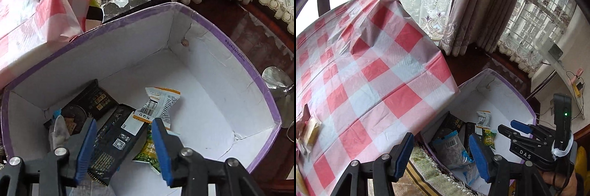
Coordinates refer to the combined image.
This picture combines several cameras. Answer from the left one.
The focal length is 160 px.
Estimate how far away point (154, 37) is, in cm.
27.5
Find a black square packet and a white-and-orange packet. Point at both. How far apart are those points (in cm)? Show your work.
Black square packet: pixel (87, 105), depth ≈ 26.4 cm
White-and-orange packet: pixel (158, 107), depth ≈ 24.3 cm
Difference across the image ≈ 11.6 cm
Depth difference = 26.4 - 24.3 = 2.1 cm
Distance = √(difference across the image² + depth difference²) = √(11.6² + 2.1²) = 11.8 cm
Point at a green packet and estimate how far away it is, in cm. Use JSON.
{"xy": [147, 153], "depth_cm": 22.1}
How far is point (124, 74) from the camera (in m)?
0.302
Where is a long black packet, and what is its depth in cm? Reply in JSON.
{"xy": [116, 145], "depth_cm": 21.1}
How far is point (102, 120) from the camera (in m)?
0.260
